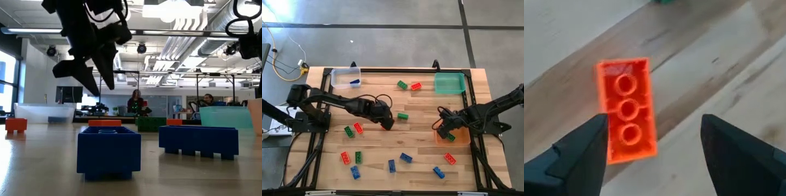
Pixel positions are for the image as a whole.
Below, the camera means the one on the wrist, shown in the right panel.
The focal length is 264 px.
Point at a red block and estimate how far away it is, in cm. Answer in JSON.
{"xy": [627, 109], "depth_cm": 17.1}
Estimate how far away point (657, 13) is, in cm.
19.9
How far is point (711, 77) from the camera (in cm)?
21.2
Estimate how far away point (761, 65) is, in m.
0.226
